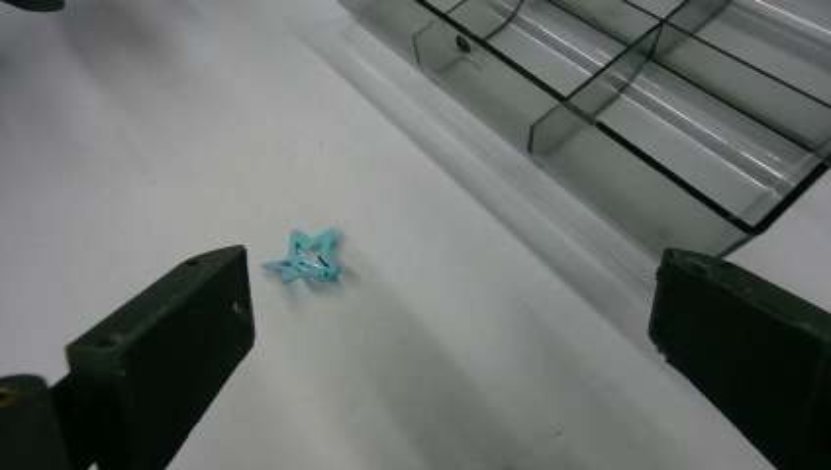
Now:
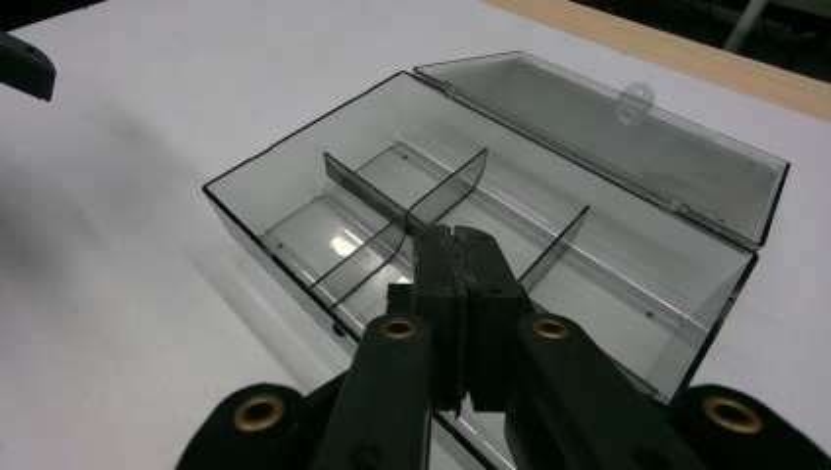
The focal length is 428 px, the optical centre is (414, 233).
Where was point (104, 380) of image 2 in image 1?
[227, 135]
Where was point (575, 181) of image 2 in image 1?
out of view
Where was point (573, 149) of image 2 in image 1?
out of view
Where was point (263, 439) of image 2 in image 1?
on the gripper
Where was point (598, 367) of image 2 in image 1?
on the gripper
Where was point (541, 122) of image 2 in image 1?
out of view
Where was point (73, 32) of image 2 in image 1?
out of view
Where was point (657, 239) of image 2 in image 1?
out of view
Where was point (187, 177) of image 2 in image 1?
out of view
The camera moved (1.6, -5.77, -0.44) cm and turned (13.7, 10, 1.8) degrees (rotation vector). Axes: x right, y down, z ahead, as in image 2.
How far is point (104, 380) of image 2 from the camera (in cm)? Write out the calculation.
In image 1: (227, 135)
Lens distortion: small
Corrected for the turn = (227, 135) rotated by (-13.7, -10, -1.8) degrees = (134, 242)
Shift in y = 242 - 380 = -138 px
Pixels from centre = 242 - 233 = 9 px
Depth = (focal length * move down - pixels from centre * move ahead) / shift = (428 * (-5.77) - 9 * (-0.44)) / (-138) = (-2469.56 - (-3.96)) / (-138) = -2465.6 / (-138) = 17.9 cm
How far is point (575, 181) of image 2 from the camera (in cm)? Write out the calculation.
In image 1: out of view, so can't triangulate
Depth by eye: about 19.7 cm
